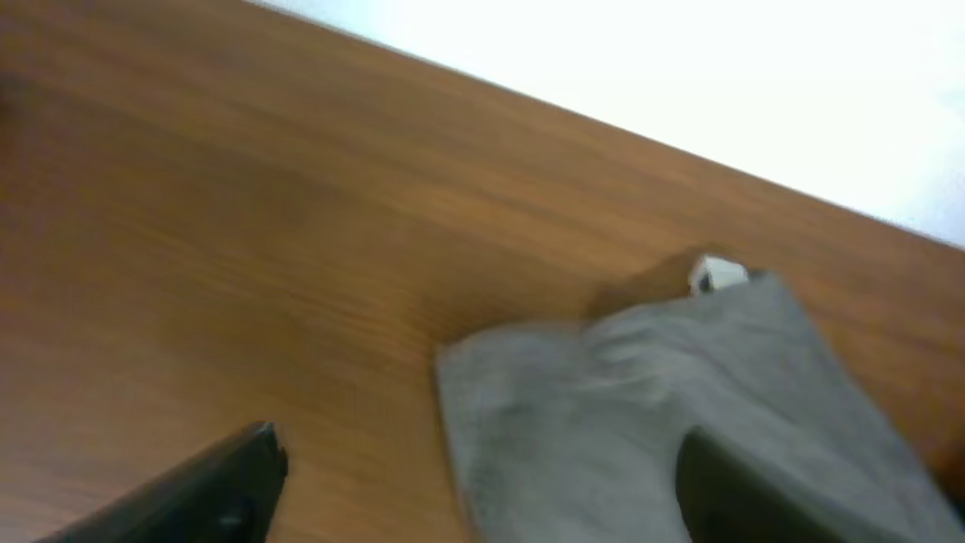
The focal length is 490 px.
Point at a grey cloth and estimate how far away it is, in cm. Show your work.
Position in the image: (578, 400)
Edges: (444, 410), (875, 407)
Size in the image = sqrt((875 - 444)^2 + (410 - 407)^2) = 431 px
Actual size ≈ 32.0 cm
Distance from the camera = focal length * actual size / size in the image = 490 * 32.0 / 431 = 36.4 cm
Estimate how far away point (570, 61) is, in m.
0.400
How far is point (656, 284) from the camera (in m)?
0.385
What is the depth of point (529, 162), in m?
0.421
